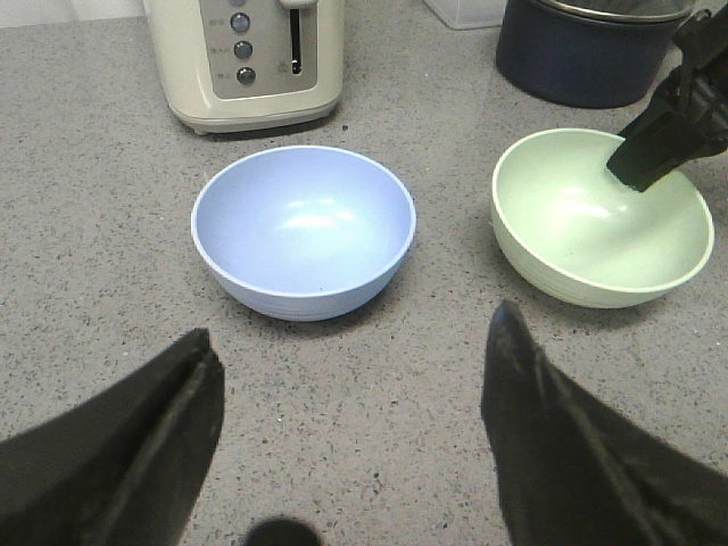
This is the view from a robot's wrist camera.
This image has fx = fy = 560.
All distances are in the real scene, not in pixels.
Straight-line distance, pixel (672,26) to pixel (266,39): 0.345 metres.
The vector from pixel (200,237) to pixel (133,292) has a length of 0.070 metres.
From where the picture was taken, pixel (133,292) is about 0.358 metres away.
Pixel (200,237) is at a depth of 0.326 metres.
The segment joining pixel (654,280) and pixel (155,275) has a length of 0.319 metres.
